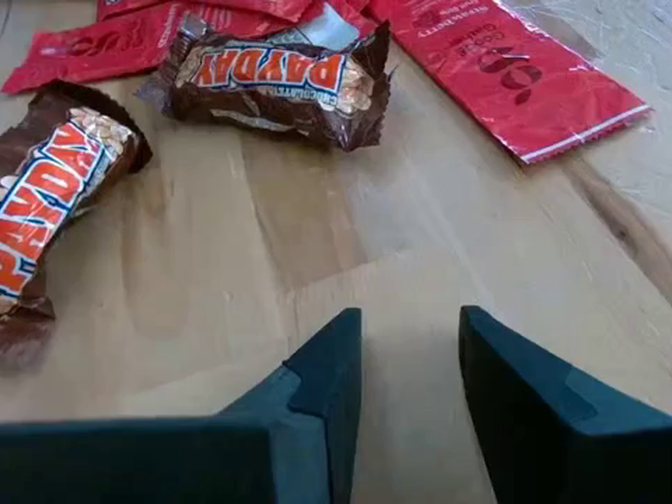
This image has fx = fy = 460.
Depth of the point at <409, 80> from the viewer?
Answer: 6.4 inches
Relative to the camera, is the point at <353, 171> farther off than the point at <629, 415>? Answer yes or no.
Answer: Yes
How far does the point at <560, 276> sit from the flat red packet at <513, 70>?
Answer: 3.1 inches
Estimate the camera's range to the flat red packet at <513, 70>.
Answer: 5.9 inches
